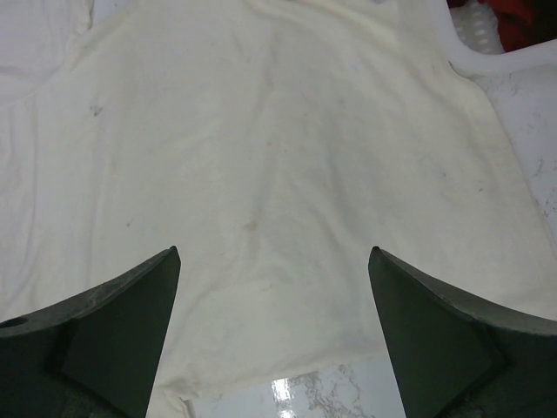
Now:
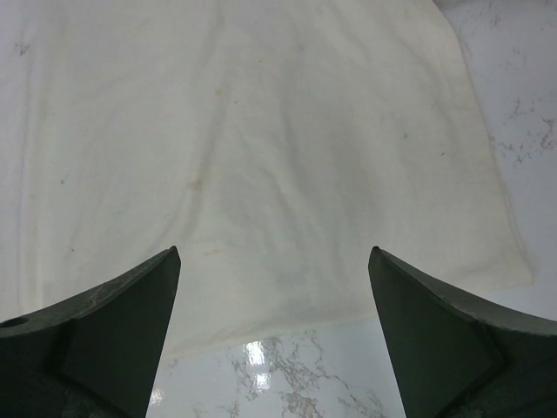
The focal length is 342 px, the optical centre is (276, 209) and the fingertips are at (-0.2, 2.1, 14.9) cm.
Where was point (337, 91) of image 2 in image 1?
[376, 138]
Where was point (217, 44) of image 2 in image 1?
[266, 102]
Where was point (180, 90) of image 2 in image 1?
[234, 142]
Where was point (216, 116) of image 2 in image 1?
[267, 164]
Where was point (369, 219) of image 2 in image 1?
[415, 252]
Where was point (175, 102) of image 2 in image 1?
[230, 153]
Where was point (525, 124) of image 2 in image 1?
[549, 181]
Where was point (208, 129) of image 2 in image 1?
[261, 175]
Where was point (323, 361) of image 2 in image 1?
[360, 401]
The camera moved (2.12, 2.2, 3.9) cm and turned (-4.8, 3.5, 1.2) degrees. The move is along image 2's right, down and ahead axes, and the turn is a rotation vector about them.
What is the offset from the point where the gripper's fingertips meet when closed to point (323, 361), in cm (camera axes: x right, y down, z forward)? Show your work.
Same point in image 1: (360, 401)
Lens distortion: small, but there's too little parallax to triangulate reliably
Depth ≈ 31.7 cm
Right of the camera = (x - centre x) × depth / focal length = (323 - 276) × 31.7 / 342 = 4.4 cm
Down from the camera = (y - centre y) × depth / focal length = (361 - 209) × 31.7 / 342 = 14.1 cm
From the fingertips = (right, down, depth) - fingertips = (4.4, 14.1, 31.7) - (-0.2, 2.1, 14.9) = (4.6, 12.0, 16.8) cm
If I closed now, would that point be between the fingertips? no
